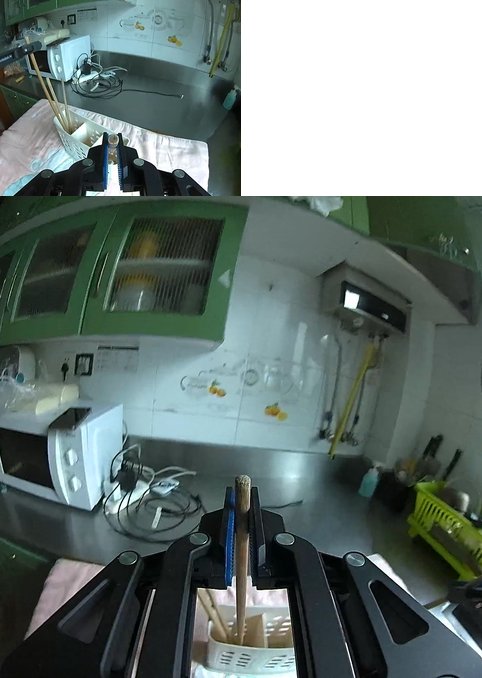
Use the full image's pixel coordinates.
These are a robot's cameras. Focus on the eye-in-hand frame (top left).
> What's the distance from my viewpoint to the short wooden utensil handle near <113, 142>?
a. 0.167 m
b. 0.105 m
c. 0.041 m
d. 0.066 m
b
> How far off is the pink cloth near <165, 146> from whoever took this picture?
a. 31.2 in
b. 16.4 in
b
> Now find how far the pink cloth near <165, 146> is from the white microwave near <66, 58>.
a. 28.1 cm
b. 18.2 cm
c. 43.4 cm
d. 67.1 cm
d
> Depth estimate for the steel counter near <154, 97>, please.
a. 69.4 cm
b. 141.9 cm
a
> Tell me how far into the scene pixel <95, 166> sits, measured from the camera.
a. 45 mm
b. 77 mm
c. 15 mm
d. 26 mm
b
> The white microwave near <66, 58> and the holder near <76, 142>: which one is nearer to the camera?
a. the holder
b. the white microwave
a
